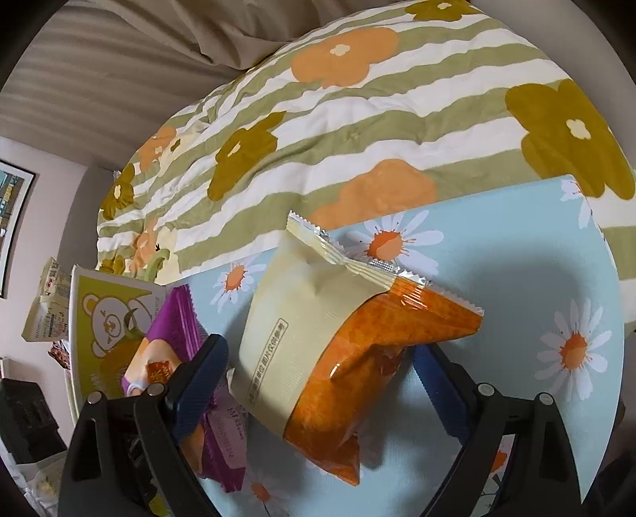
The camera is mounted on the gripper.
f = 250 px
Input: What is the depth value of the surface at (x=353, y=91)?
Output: About 0.392 metres
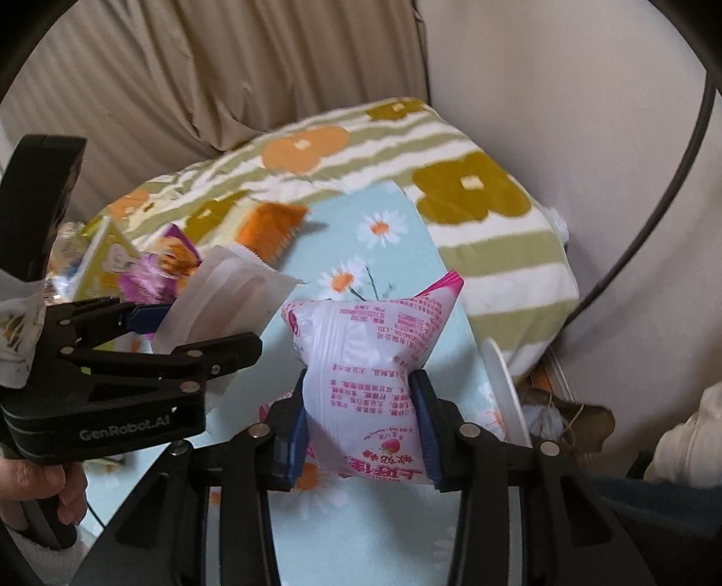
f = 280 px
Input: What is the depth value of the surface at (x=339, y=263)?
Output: About 0.263 metres
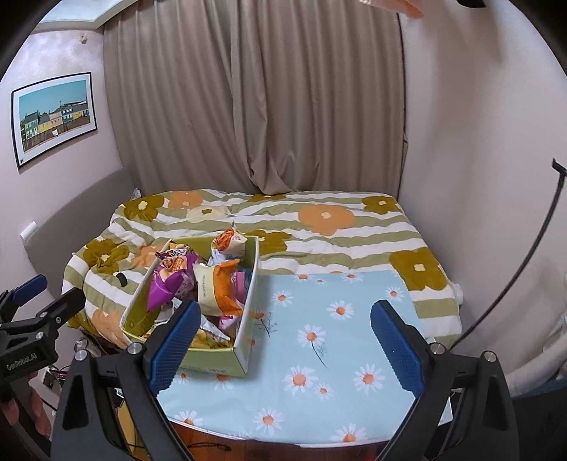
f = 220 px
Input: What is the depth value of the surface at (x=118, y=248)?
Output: About 0.926 metres
